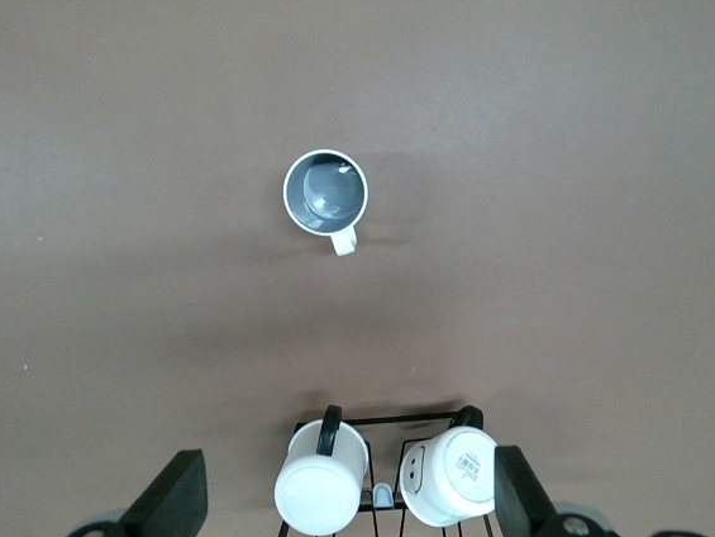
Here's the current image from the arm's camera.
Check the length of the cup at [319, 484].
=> 11.6 cm or so.
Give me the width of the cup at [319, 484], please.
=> 8.1 cm
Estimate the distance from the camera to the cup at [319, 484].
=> Around 48.2 cm.
